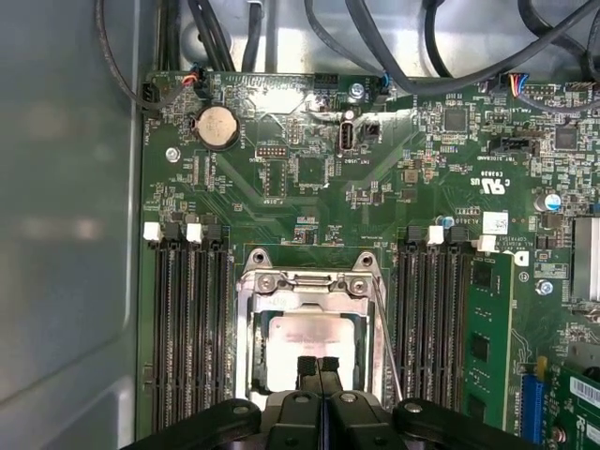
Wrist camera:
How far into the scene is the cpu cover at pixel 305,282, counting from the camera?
About 7.4 inches
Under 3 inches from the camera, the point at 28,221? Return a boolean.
False
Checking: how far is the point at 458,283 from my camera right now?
About 7.3 inches
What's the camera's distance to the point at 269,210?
About 7.6 inches
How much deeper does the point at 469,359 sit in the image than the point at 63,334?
About 1.7 inches
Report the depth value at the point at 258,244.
About 7.6 inches
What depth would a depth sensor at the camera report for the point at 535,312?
About 7.5 inches
